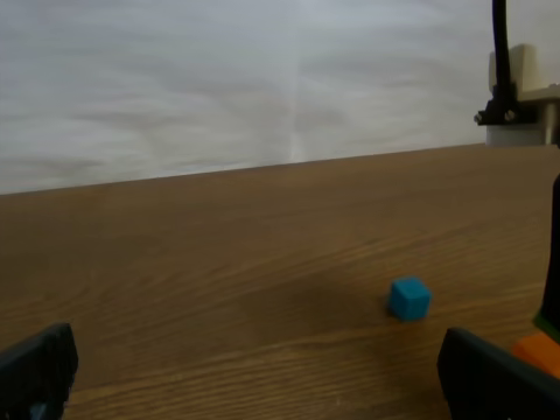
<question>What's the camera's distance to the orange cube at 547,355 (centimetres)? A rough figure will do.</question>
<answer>26 cm</answer>
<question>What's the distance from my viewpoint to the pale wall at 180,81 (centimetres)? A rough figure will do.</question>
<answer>57 cm</answer>
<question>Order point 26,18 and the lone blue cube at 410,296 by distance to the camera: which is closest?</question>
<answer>The lone blue cube at 410,296</answer>
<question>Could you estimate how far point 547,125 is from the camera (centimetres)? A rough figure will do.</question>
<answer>21 cm</answer>
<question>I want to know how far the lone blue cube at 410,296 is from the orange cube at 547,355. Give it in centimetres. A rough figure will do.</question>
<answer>11 cm</answer>
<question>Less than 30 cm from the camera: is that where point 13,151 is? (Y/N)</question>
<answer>N</answer>
